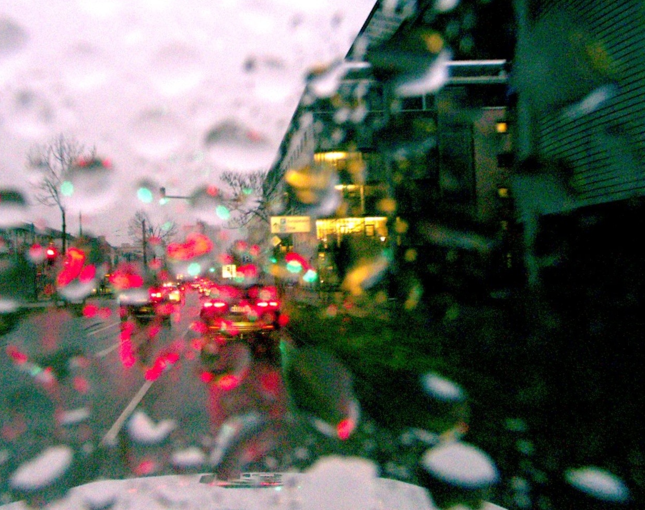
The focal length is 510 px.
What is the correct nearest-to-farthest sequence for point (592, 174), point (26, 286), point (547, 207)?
1. point (592, 174)
2. point (547, 207)
3. point (26, 286)

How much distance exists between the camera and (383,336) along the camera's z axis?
1077cm

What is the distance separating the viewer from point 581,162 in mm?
21679

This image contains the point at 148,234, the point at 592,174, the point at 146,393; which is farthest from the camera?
the point at 148,234

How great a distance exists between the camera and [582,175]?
21532 mm

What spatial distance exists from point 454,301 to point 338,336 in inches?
583

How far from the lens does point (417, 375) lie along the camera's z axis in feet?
22.4

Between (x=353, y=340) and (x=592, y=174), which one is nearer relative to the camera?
(x=353, y=340)

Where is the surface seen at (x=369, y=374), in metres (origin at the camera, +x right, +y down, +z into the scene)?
(0.61, 1.68, 7.32)

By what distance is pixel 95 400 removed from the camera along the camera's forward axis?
599 cm

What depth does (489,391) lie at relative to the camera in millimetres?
5779

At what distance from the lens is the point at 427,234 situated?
184 ft

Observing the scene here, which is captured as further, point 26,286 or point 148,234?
point 148,234

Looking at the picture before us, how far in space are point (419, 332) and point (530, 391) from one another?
582 cm

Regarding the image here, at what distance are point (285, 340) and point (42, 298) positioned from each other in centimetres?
5079

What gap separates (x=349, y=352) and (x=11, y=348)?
26.5ft

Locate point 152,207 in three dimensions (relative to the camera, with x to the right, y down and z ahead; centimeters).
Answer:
(-2222, -611, 6319)

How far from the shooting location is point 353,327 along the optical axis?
13.0 meters

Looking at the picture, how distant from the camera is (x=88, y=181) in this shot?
26.6 meters

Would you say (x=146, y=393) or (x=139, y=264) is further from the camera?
(x=139, y=264)

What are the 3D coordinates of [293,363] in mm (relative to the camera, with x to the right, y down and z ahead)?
(-661, 2256, 10599)

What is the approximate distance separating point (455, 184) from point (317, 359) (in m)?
50.2

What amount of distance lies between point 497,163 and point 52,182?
45817 mm
